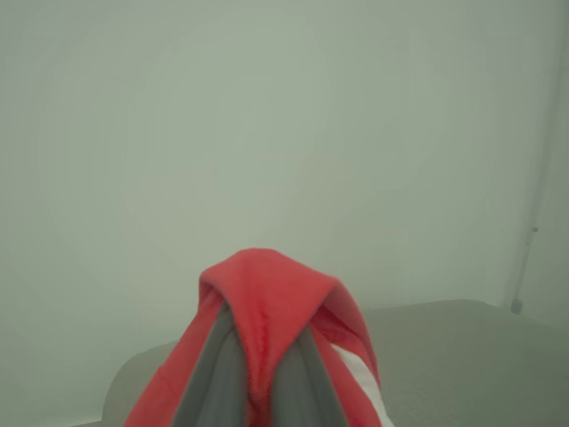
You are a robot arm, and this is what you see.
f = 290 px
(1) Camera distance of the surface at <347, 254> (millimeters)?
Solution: 944
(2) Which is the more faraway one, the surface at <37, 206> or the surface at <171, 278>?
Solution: surface at <171, 278>
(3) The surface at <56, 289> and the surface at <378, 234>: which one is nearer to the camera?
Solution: surface at <56, 289>
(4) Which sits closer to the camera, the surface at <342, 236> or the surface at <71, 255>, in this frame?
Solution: surface at <71, 255>
